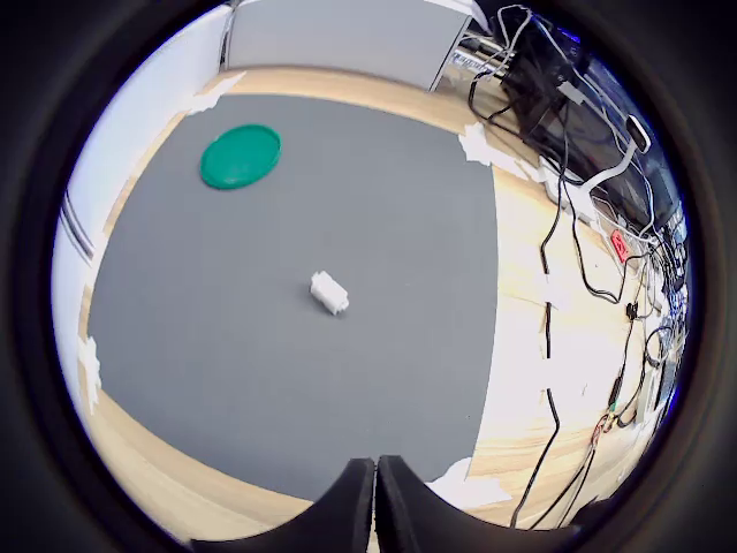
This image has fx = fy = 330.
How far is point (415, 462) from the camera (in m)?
0.203
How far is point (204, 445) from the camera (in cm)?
17.4
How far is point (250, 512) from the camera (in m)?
0.160
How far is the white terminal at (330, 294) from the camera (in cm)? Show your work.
Actual size: about 3.2 cm
Edges: (312, 276), (346, 310)
Apparent size = sqrt((346 - 312)^2 + (310 - 276)^2) = 48 px
Depth = focal length * actual size / apparent size = 330 * 3.2 / 48 = 22.0 cm
